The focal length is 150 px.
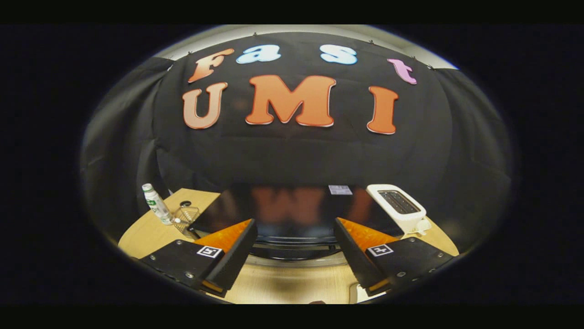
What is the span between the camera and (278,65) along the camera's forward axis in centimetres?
54.2

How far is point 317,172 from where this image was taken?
2.377 ft

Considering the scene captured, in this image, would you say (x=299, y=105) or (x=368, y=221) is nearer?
(x=368, y=221)

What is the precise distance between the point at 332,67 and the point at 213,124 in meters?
0.690

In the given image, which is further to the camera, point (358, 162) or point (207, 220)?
point (358, 162)

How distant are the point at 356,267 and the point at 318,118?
656 millimetres

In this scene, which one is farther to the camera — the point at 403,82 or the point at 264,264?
the point at 403,82

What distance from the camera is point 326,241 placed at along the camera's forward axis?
0.199 metres

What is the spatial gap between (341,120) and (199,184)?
92.7cm

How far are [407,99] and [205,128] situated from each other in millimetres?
1127

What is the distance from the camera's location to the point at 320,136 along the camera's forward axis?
0.664 m

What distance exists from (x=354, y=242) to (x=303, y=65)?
2.545 ft

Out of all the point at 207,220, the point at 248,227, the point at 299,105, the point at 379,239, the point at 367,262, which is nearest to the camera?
the point at 367,262

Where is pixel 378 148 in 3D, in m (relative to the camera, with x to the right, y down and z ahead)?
(0.417, -0.128, 0.662)

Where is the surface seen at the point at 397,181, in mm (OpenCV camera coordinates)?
(581, 73, 714)

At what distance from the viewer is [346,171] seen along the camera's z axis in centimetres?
71.5

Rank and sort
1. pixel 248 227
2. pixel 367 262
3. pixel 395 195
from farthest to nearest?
pixel 395 195 → pixel 248 227 → pixel 367 262

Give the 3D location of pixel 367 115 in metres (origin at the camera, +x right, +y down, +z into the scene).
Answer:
(0.339, -0.299, 0.611)

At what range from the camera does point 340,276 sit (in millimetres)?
254

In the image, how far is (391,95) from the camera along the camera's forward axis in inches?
21.88

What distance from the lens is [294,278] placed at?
0.847 feet

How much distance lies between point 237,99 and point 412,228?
0.889 metres

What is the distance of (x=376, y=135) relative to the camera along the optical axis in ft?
2.104
